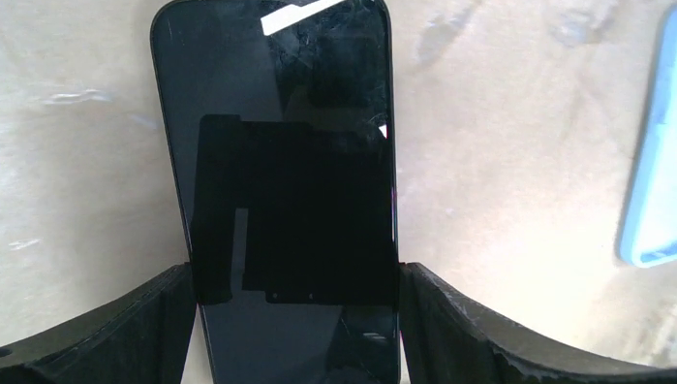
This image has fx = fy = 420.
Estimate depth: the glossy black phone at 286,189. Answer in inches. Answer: 5.3 inches
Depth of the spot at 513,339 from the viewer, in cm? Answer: 8.1 centimeters
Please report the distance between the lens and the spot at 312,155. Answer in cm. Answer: 13.2 centimeters
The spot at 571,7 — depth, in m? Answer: 0.198 meters
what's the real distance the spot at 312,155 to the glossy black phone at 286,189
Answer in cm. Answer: 1.4 centimeters
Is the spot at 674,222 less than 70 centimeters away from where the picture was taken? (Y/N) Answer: Y
